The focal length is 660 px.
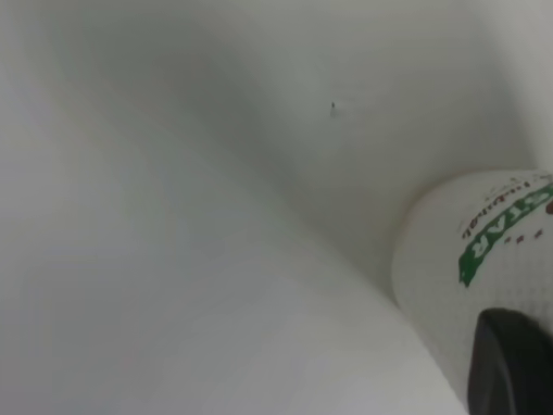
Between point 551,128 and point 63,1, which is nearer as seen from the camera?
point 63,1

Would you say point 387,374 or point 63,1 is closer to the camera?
point 63,1

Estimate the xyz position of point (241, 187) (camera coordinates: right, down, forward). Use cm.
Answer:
(-1.1, -0.6, 21.3)

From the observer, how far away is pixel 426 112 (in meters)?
0.214

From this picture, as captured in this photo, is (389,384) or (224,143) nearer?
(224,143)

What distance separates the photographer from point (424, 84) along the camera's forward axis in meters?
0.212

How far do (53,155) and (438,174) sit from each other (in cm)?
12.2

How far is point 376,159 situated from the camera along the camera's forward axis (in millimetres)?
216

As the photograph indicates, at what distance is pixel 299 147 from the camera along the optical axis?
212mm

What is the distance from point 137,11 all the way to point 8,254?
0.086 metres

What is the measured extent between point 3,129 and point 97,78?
0.106 feet

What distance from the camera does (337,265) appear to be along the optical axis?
8.77 inches

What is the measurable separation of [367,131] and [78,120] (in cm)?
9.0

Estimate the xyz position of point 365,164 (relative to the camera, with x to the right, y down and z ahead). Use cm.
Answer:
(2.9, -1.4, 21.6)

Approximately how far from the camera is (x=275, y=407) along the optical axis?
0.232 metres

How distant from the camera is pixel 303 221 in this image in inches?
8.59

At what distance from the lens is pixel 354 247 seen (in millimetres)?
222

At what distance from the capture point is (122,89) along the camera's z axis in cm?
20.3

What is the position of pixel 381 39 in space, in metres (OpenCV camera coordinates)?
(0.033, -0.052, 0.207)

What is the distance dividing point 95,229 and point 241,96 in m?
0.063

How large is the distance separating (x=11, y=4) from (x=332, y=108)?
100 millimetres
